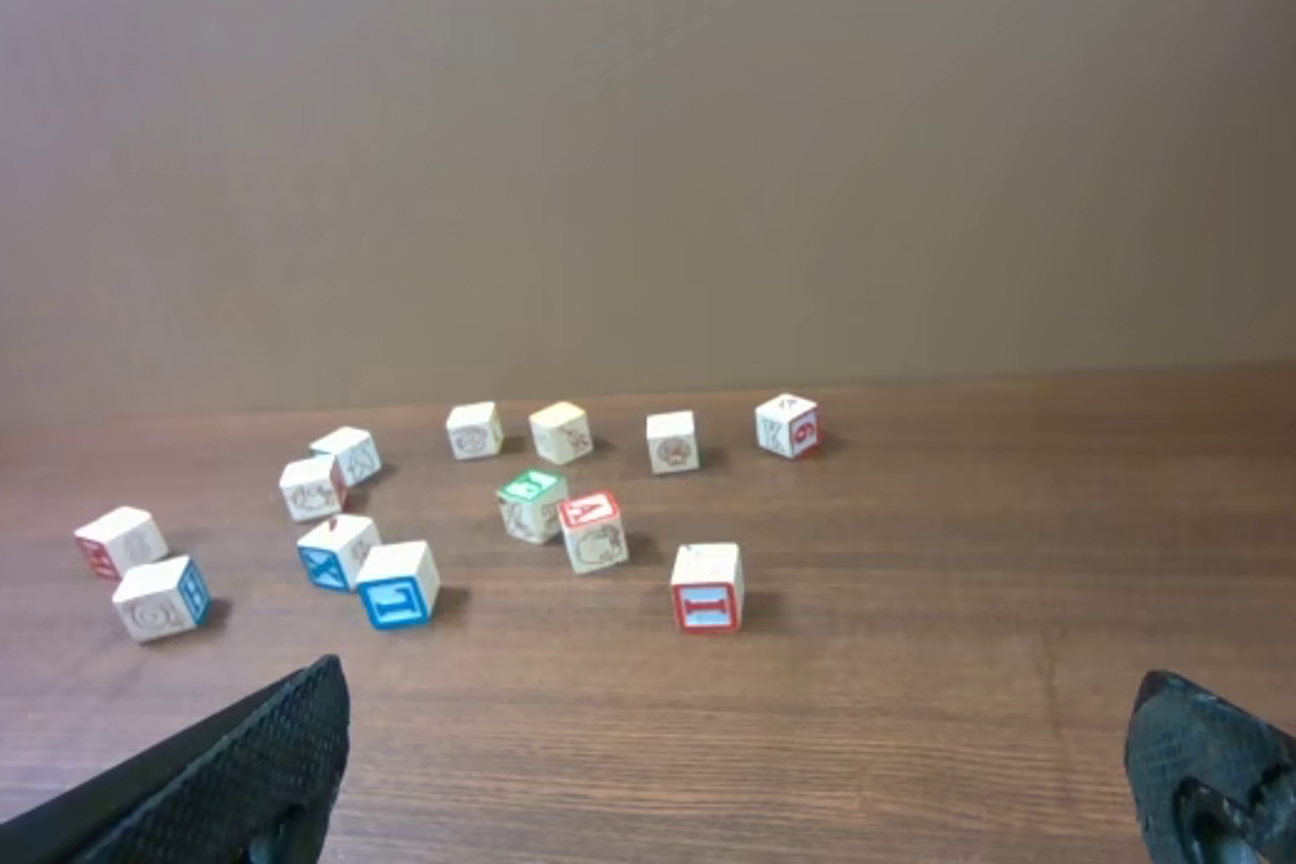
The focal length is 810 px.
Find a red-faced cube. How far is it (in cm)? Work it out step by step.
Position in the image: (588, 515)
Endpoints: (584, 495), (603, 567)
Size in the image = √((603 - 584)² + (567 - 495)²) = 74 px
Actual size ≈ 4.0 cm
Distance from the camera = focal length × actual size / size in the image = 810 × 4.0 / 74 = 43.8 cm
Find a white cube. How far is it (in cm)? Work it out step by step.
Position in the image: (161, 598)
Endpoints: (152, 565), (169, 633)
Size in the image = √((169 - 152)² + (633 - 565)²) = 70 px
Actual size ≈ 3.7 cm
Distance from the camera = focal length × actual size / size in the image = 810 × 3.7 / 70 = 42.8 cm
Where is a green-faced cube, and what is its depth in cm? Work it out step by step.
Position in the image: (533, 493)
Endpoints: (523, 537), (538, 469)
Size in the image = √((538 - 523)² + (537 - 469)²) = 70 px
Actual size ≈ 4.0 cm
Distance from the camera = focal length × actual size / size in the image = 810 × 4.0 / 70 = 46.3 cm
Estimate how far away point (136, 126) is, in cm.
60.2
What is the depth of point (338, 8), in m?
0.548
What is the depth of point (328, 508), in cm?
51.9
